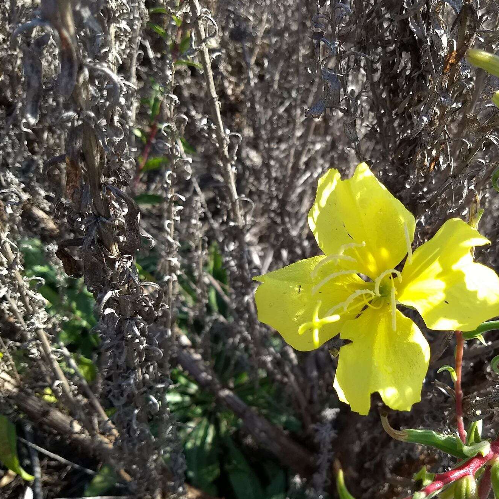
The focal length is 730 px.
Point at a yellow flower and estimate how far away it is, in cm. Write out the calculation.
Pixel: (378, 288)
Opposite edges: (294, 263), (473, 328)
Span in the image = sqrt((473 - 294)^2 + (328 - 263)^2) = 190 px
Actual span: about 5.9 cm
Distance = focal length * actual span / span in the image = 730 * 5.9 / 190 = 22.7 cm
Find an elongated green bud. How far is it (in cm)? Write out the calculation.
Pixel: (437, 441)
Opposite edges: (382, 425), (486, 453)
Span in the image = sqrt((486 - 382)^2 + (453 - 425)^2) = 108 px
Actual span: about 3.0 cm
Distance = focal length * actual span / span in the image = 730 * 3.0 / 108 = 20.3 cm
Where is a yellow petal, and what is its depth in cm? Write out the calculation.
Pixel: (361, 220)
Opposite edges: (320, 181), (402, 259)
Span in the image = sqrt((402 - 320)^2 + (259 - 181)^2) = 113 px
Actual span: about 3.6 cm
Distance = focal length * actual span / span in the image = 730 * 3.6 / 113 = 23.3 cm
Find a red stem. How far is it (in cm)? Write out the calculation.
Pixel: (459, 384)
Opposite edges: (457, 331), (460, 439)
Span in the image = sqrt((460 - 457)^2 + (439 - 331)^2) = 108 px
Actual span: about 3.2 cm
Distance = focal length * actual span / span in the image = 730 * 3.2 / 108 = 21.6 cm
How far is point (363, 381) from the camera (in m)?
0.21
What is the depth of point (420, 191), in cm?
28.0
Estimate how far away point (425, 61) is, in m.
0.25
